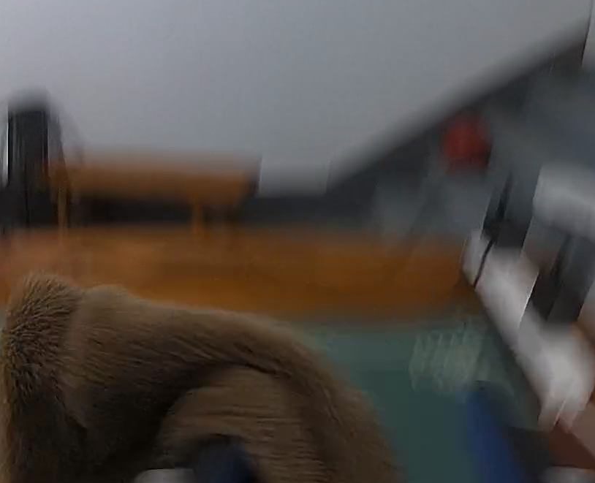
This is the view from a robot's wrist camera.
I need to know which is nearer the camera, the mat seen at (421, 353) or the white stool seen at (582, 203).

the mat

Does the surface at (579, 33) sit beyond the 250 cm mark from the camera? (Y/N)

N

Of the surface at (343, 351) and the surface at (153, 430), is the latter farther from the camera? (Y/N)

N

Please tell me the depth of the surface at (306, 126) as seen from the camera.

179 cm

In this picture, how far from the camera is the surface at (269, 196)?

194 cm

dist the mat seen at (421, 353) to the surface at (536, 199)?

90 cm

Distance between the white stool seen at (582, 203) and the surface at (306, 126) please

110 cm

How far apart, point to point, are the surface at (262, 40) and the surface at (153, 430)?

173 cm

